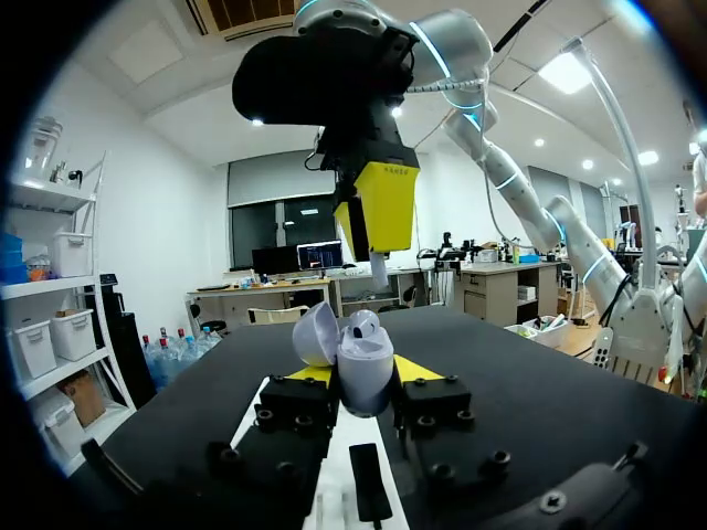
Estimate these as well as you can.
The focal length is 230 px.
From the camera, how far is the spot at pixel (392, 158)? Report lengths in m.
0.095 m.
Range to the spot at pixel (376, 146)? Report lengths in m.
0.093 m.
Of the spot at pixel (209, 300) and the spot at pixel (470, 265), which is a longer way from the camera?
The spot at pixel (209, 300).
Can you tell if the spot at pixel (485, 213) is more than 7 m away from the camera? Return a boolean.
False
